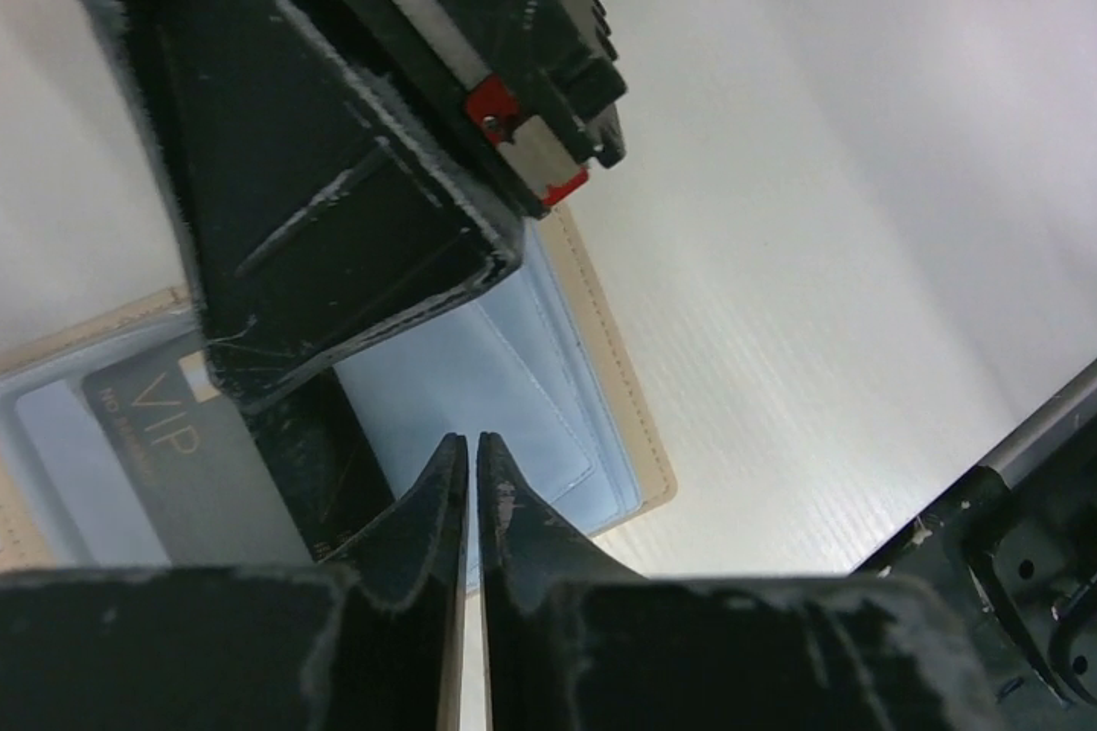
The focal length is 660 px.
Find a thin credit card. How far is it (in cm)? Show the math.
Location: (172, 425)
Edges: (137, 495), (251, 437)
Size in the image = sqrt((251 - 137)^2 + (495 - 437)^2) = 128 px
True size: about 2.9 cm
Depth = focal length * true size / size in the image = 660 * 2.9 / 128 = 15.0 cm
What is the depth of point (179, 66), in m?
0.093
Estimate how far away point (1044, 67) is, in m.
0.215
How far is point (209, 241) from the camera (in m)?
0.112
